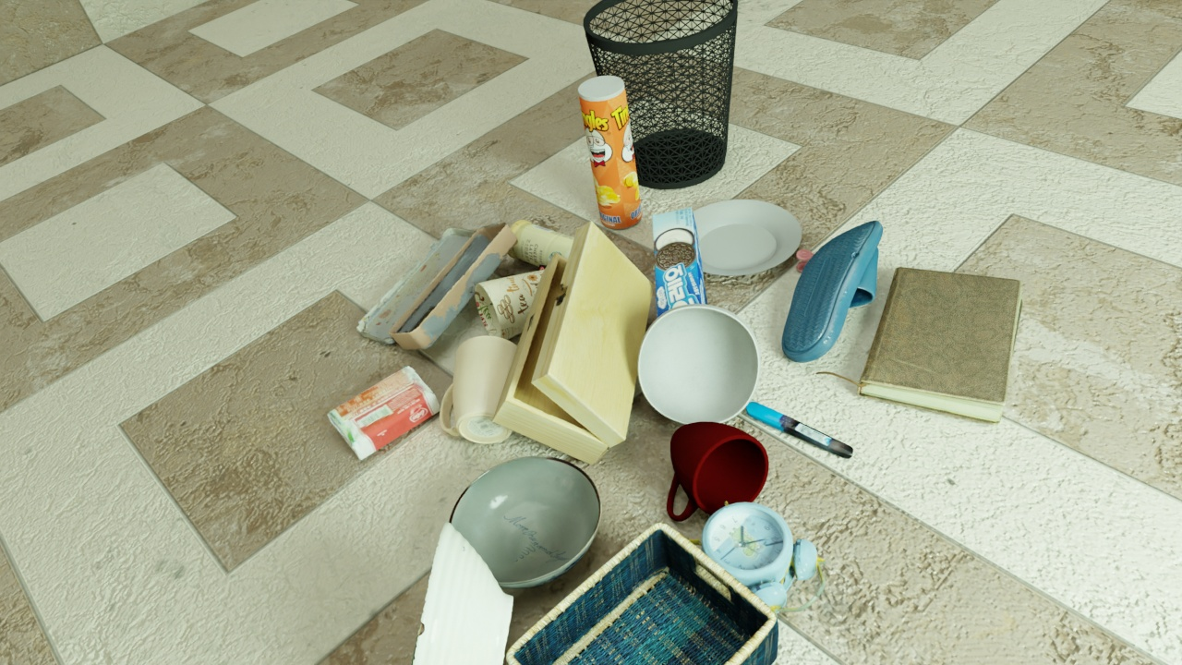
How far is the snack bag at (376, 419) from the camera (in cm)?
100.6
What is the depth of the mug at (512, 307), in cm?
111.0
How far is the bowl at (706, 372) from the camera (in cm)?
93.3
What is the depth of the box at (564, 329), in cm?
95.6
